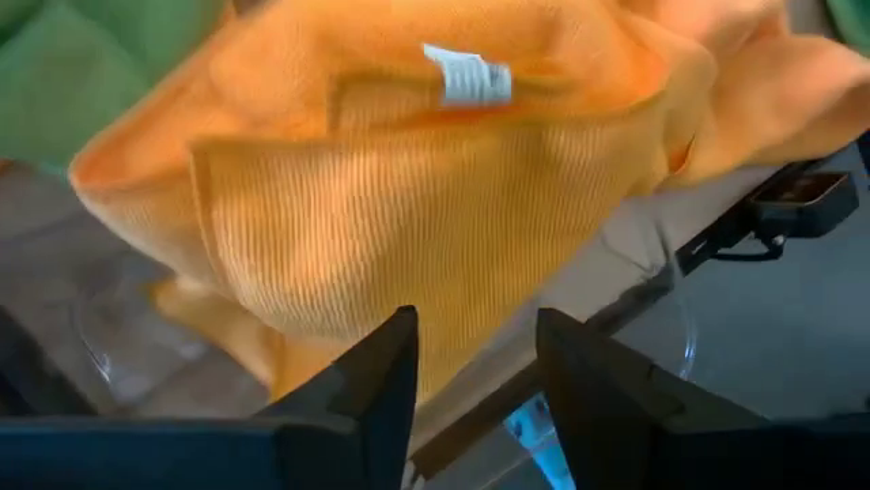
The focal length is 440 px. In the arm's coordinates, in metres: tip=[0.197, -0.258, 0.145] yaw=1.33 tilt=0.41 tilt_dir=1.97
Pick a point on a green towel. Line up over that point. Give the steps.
Green towel: at (89, 49)
Where the gripper would land: (367, 254)
Offset right in the picture: about -0.117 m
Offset up in the picture: about 0.092 m
Picture right, in the arm's axes = (cos(yaw), sin(yaw)) = (cos(1.33), sin(1.33)) = (0.238, 0.971)
Picture up, in the arm's axes = (-sin(yaw), cos(yaw)) = (-0.971, 0.238)
Move = offset right * picture right + offset up * picture up = -0.117 * (0.238, 0.971) + 0.092 * (-0.971, 0.238) = (-0.117, -0.092) m
Target = tip + move = (0.197, -0.258) + (-0.117, -0.092) = (0.080, -0.350) m
Length of the move = sqrt((-0.117)^2 + (-0.092)^2) = 0.149 m
Lined up already (within 0.02 m)? 0.149 >= 0.02, so no
